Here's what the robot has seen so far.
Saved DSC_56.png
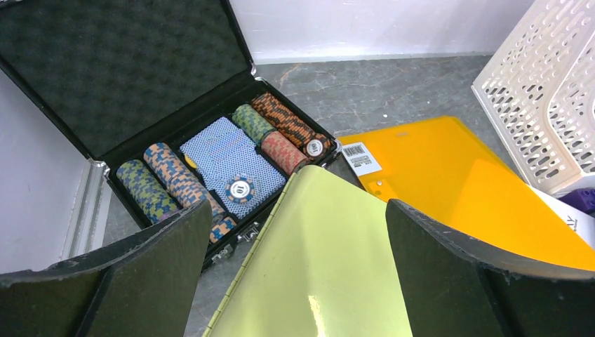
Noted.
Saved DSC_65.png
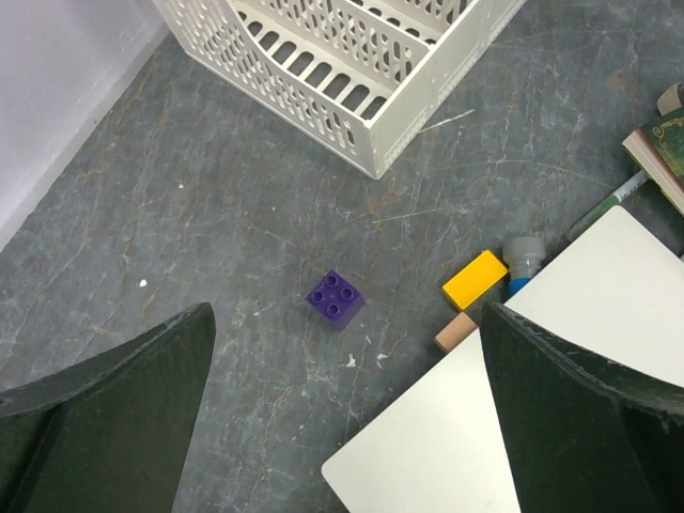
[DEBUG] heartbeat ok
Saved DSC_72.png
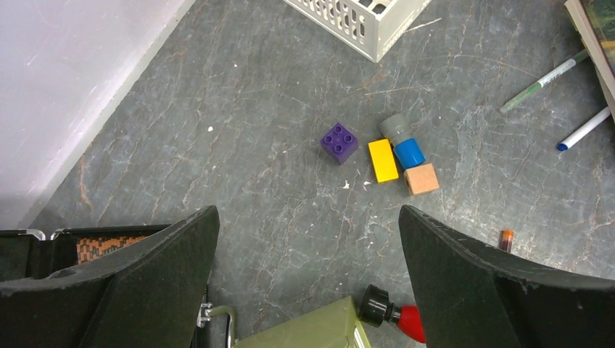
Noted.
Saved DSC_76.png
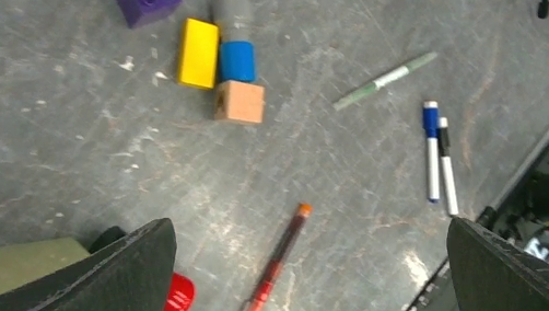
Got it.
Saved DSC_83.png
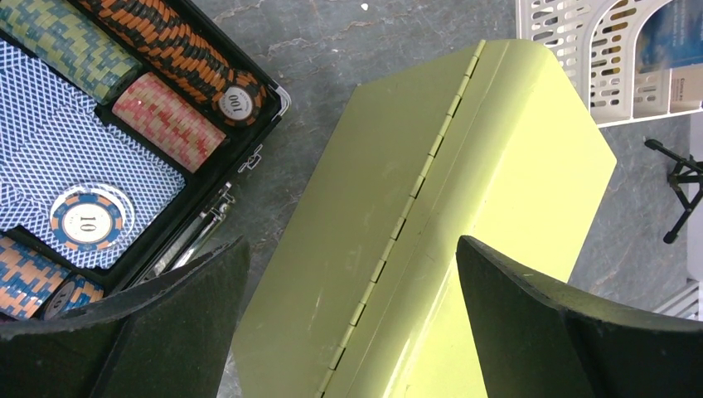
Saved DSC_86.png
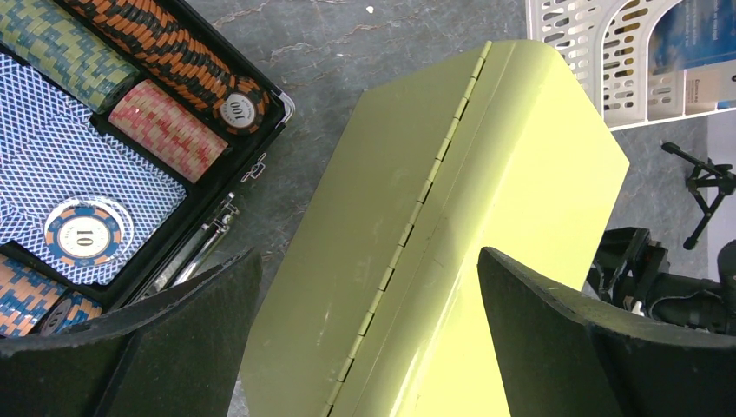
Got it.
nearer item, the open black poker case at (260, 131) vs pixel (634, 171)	open black poker case at (260, 131)
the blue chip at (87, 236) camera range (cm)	24.7
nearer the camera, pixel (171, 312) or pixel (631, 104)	pixel (171, 312)
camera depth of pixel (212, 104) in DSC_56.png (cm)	50.5
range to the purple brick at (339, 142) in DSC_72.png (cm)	36.3
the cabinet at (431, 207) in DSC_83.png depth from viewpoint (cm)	18.4
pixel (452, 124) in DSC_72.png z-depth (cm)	38.5
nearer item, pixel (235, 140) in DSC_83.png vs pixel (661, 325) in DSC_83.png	pixel (661, 325) in DSC_83.png
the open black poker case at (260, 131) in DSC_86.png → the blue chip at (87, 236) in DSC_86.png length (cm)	13.7
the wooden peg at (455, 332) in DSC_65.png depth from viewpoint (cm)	34.5
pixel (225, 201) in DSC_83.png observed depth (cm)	28.3
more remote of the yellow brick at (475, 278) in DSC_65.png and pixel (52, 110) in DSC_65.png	pixel (52, 110) in DSC_65.png
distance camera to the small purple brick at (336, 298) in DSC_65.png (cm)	35.6
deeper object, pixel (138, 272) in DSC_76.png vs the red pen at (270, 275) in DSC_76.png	red pen at (270, 275) in DSC_76.png
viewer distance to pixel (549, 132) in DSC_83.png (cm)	19.7
